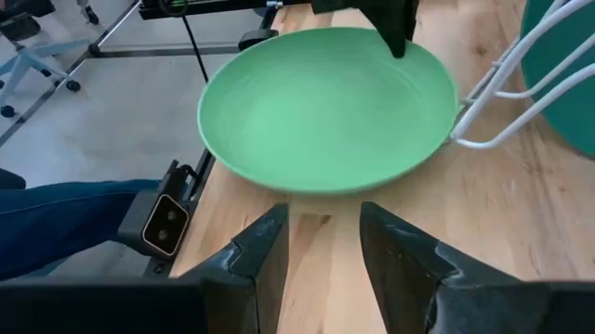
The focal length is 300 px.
Question: In a straight line, how far is the light green plate at (327, 115) from the fingertips? Use a full sentence.
Answer: Measured at the fingertips, my distance to the light green plate at (327, 115) is 241 mm.

